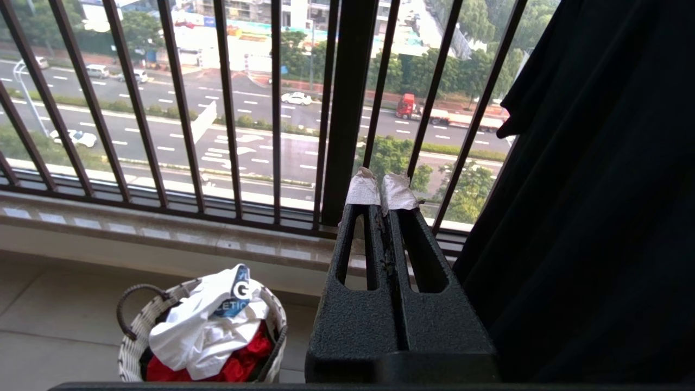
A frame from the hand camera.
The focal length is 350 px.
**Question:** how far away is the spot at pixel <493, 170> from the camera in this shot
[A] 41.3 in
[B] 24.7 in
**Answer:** [A]

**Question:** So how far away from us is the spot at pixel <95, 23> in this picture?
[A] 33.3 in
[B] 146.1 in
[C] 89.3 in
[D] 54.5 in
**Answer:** [A]

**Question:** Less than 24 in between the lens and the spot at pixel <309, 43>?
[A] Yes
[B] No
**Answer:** [B]

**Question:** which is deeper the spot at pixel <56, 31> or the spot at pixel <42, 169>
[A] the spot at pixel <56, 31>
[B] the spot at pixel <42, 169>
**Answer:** [B]

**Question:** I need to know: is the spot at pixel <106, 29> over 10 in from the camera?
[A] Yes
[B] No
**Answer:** [A]

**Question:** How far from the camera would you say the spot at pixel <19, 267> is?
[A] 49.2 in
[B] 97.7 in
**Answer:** [A]

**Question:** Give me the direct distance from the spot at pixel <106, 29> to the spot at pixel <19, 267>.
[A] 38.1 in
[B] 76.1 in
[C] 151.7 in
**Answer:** [A]

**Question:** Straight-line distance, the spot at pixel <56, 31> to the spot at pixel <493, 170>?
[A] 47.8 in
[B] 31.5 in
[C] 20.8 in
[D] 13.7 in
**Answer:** [A]

